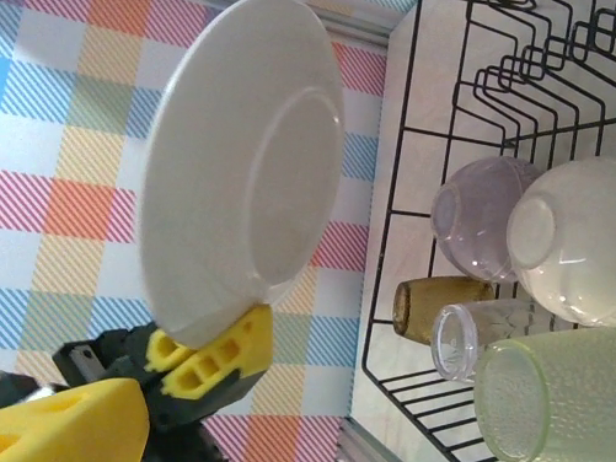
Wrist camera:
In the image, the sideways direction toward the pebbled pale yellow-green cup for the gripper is right.
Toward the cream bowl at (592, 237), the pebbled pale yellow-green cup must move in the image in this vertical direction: up.
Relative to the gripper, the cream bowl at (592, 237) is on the right.
